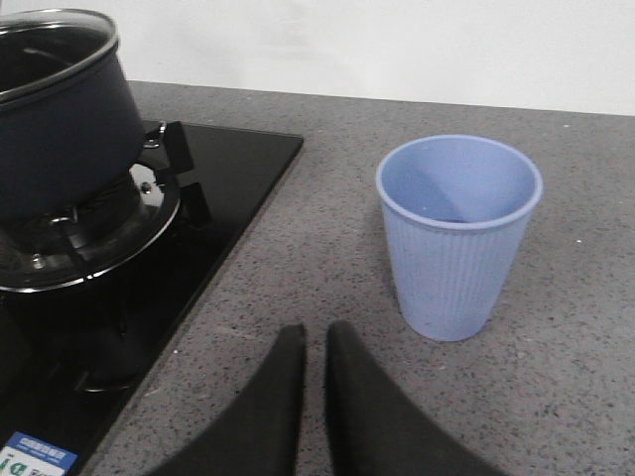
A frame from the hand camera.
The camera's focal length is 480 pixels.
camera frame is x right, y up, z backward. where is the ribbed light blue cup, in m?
[0.085, 0.021, -0.297]
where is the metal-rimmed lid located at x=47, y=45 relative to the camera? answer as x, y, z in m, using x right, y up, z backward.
[-0.208, 0.139, -0.372]
